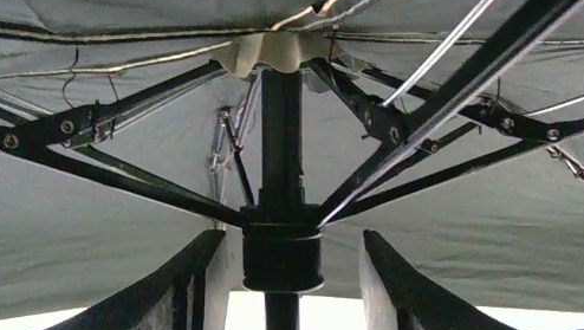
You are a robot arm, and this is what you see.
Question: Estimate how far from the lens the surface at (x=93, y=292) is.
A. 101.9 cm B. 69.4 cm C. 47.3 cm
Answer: C.

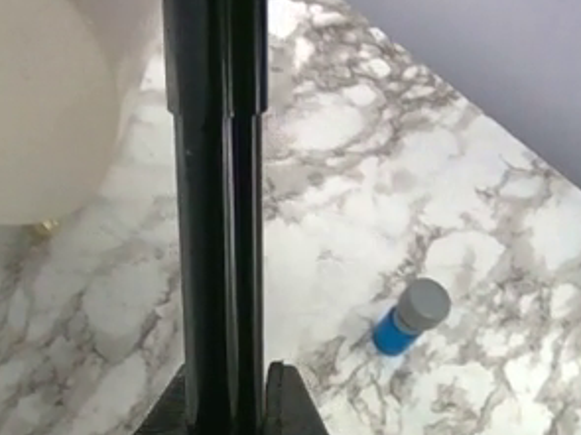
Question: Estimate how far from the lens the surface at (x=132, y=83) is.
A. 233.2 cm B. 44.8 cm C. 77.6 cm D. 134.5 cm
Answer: B.

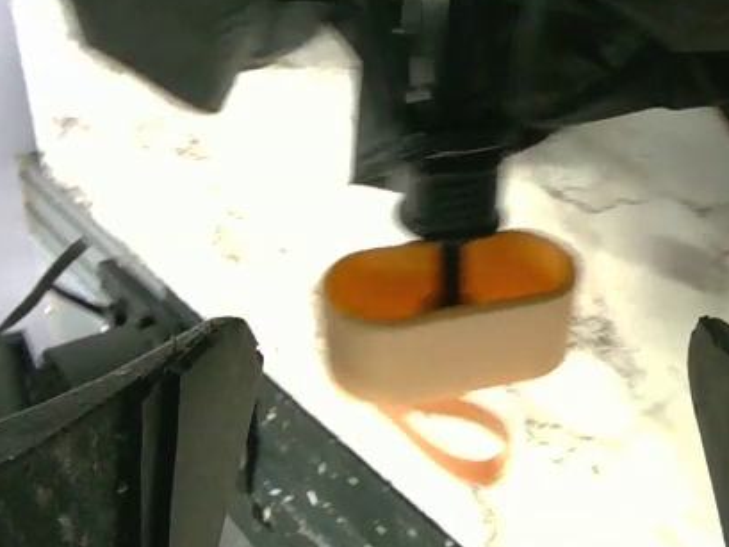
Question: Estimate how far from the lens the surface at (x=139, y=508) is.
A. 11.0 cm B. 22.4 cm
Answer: A.

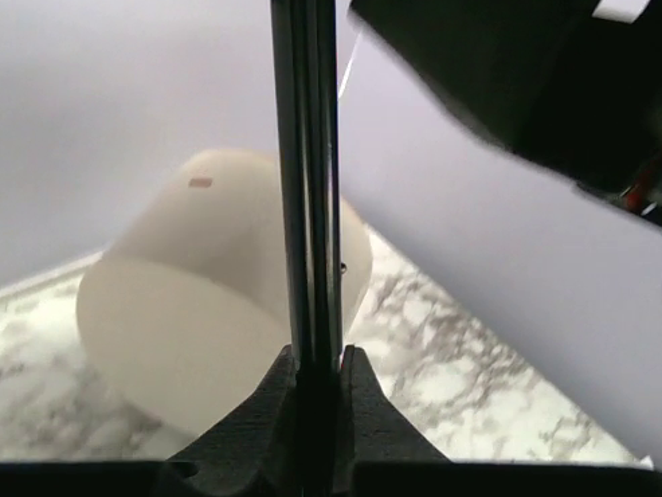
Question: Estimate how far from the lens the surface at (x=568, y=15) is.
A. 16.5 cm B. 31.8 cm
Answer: A.

